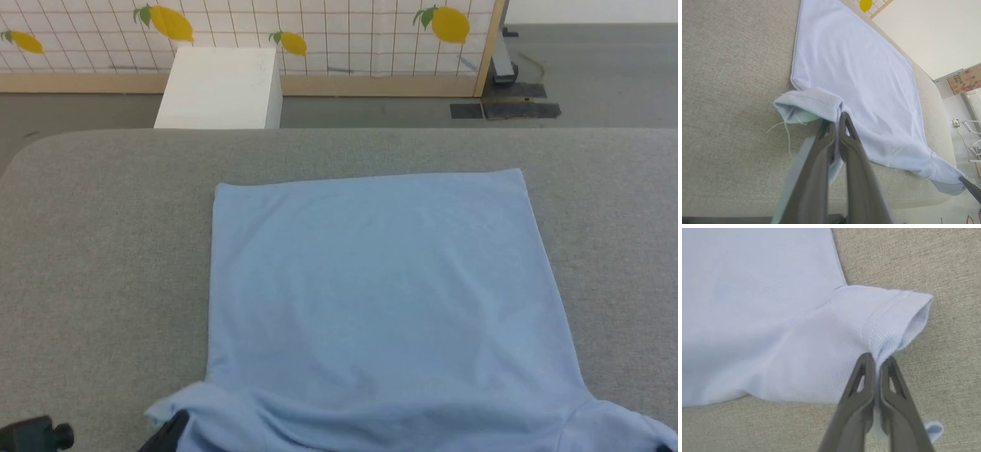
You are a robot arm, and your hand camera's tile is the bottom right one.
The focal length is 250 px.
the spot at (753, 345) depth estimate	201 mm
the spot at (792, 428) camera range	212 mm
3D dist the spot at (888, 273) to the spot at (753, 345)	115 mm
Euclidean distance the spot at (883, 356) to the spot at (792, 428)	139 mm
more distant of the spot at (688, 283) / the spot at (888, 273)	The spot at (688, 283)
